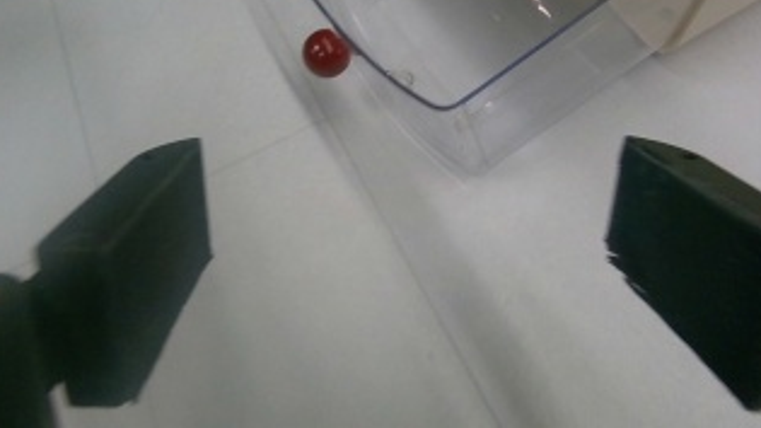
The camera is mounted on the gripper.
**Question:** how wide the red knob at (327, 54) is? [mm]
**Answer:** about 17 mm

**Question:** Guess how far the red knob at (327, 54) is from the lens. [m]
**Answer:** about 0.181 m

